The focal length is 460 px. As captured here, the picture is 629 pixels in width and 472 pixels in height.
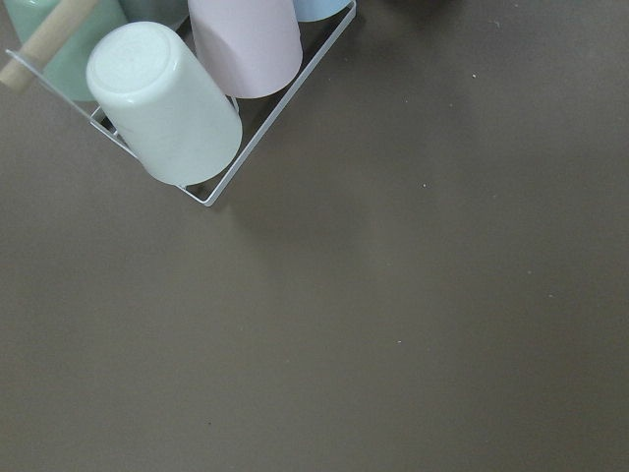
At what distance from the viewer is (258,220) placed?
0.398m

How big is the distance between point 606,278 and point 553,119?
14.3 centimetres

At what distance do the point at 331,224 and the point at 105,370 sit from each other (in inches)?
8.94

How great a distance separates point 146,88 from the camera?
0.242m

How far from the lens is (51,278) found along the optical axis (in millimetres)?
398

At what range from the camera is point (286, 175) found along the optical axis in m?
0.403

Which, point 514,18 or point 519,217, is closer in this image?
point 519,217

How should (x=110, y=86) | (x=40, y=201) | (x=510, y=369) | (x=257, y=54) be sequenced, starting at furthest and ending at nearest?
(x=40, y=201), (x=510, y=369), (x=257, y=54), (x=110, y=86)

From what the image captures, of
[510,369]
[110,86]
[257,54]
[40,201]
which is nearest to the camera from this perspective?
[110,86]

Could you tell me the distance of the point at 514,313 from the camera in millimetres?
378

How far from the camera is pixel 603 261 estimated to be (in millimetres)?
381

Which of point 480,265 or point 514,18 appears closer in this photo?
point 480,265

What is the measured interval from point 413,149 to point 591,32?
0.196 metres

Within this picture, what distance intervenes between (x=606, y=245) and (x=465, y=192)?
0.125 m

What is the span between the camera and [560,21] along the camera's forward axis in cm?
41.3

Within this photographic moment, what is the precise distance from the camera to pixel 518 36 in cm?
41.3

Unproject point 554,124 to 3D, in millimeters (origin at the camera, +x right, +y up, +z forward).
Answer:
(210, 100, 399)

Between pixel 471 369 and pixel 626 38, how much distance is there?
326 mm

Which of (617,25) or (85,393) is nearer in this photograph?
(85,393)

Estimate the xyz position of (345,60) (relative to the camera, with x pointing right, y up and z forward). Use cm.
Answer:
(2.8, 16.2, 41.6)

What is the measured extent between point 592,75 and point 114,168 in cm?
43.4

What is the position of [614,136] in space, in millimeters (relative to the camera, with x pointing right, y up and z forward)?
(260, 89, 396)

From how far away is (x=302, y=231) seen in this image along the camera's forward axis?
395 millimetres
